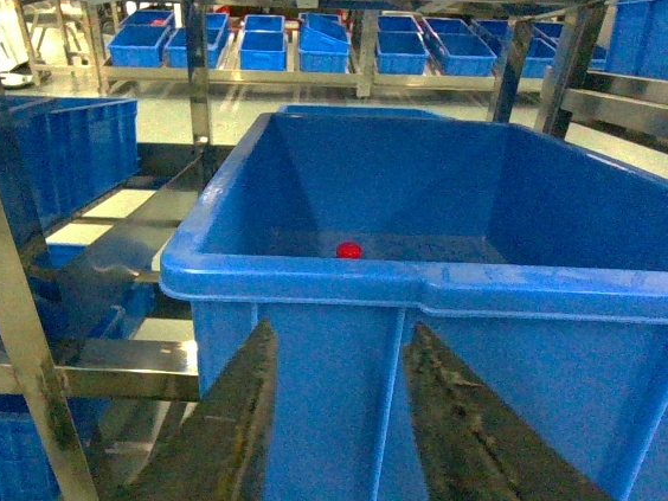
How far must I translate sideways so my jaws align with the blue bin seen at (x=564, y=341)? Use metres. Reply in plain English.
Compared with the fingertips, the blue bin seen at (x=564, y=341) sits off to the side by 0.112 metres to the right.
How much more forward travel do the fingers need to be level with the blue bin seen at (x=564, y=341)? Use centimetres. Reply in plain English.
To be level with the blue bin seen at (x=564, y=341), the gripper must still advance 8.9 centimetres.
